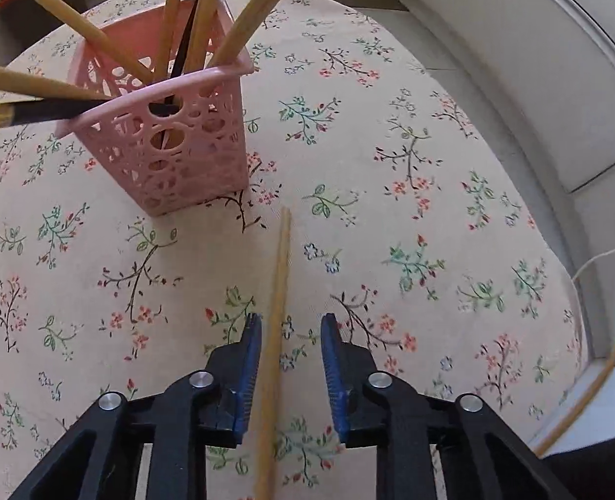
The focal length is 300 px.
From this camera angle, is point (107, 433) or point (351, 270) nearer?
point (107, 433)

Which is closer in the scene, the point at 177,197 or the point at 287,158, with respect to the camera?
the point at 177,197

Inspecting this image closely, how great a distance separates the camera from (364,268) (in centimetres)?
18.0

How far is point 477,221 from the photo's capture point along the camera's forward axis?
0.664ft

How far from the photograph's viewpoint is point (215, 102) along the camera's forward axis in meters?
0.10

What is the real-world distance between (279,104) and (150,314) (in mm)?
172

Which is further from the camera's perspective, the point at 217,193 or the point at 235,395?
the point at 217,193

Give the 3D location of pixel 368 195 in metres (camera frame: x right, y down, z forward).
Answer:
(0.040, -0.036, 0.195)

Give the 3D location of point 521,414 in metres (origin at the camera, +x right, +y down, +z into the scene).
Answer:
(0.169, 0.127, 0.164)

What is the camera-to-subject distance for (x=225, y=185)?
0.568ft

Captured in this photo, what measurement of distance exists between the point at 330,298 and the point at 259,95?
0.523 ft

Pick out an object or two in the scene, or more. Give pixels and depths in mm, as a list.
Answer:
- pink perforated basket (176,134): 115 mm
- wooden chopstick (274,344): 161 mm
- floral tablecloth (391,183): 200 mm

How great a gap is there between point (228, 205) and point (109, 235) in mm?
82

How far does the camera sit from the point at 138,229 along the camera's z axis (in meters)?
0.17

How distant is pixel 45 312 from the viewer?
0.14 metres

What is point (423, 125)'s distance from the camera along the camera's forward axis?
0.22 metres

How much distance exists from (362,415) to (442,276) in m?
0.14

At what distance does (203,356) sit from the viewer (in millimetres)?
154
